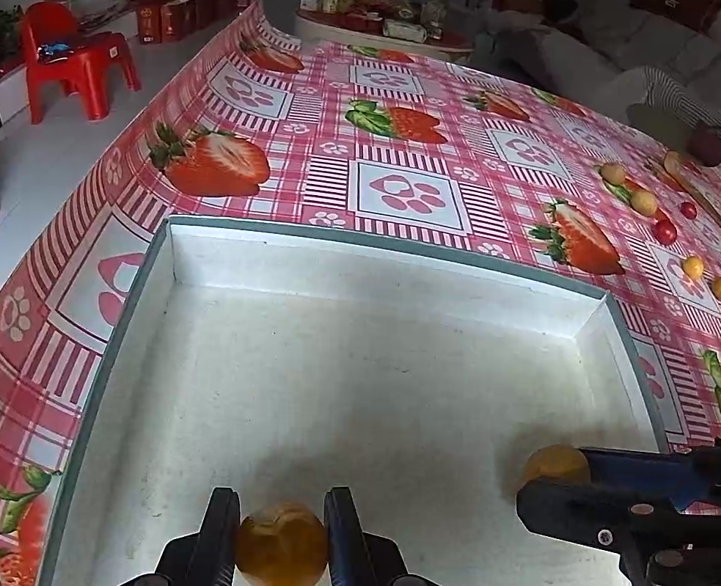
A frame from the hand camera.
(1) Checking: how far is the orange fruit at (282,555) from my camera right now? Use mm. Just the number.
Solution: 92
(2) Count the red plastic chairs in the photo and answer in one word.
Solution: One
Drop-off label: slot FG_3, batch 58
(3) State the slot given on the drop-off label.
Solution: The slot on the label is FG_3.
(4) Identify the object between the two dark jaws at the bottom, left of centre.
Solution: It is a round, yellow-orange object that looks like a small fruit.
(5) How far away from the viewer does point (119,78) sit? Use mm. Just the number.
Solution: 1820
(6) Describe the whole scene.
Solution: A shallow, pale tray with a grey-green rim sits on a table covered with a pink and white cloth printed with strawberries and paw prints. Dark gripper parts reach in over the tray, and some small round fruits lie on the cloth to the right. Furniture and other household items are visible in the background.
